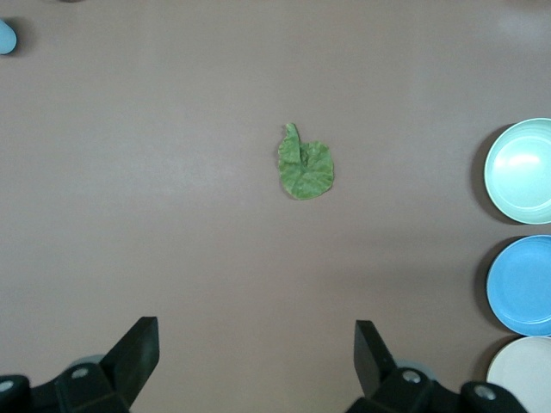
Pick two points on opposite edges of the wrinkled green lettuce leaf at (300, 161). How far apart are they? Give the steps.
Physical span ~ 10.4 cm
Edges: (279, 161), (332, 161)
Span in pixels = 332 - 279 = 53 px
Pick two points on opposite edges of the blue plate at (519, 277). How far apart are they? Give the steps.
Physical span ~ 17.9 cm
Edges: (518, 240), (518, 332)
Span in pixels = 332 - 240 = 92 px
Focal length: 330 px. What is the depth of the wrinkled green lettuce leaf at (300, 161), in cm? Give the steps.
Distance = focal length * physical span / span in pixels = 330 * 10.4 / 53 = 64.8 cm
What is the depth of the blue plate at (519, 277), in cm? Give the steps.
Distance = focal length * physical span / span in pixels = 330 * 17.9 / 92 = 64.2 cm
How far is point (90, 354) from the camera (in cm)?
68.4
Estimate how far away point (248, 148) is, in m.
0.66
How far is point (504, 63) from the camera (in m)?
0.64
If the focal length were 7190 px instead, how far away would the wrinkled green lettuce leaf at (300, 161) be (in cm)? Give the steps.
Distance = focal length * physical span / span in pixels = 7190 * 10.4 / 53 = 1410.9 cm
